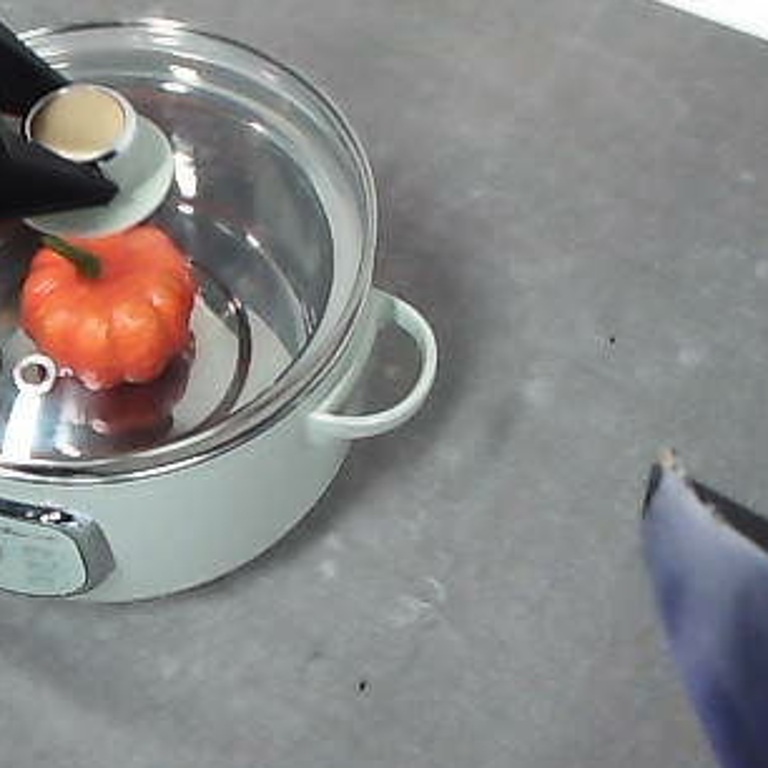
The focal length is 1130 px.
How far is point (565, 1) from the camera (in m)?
0.792
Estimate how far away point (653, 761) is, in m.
0.491
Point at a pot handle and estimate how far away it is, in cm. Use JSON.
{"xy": [347, 427], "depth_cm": 45.1}
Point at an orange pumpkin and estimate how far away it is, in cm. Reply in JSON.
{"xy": [109, 302], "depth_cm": 50.6}
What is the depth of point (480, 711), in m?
0.503
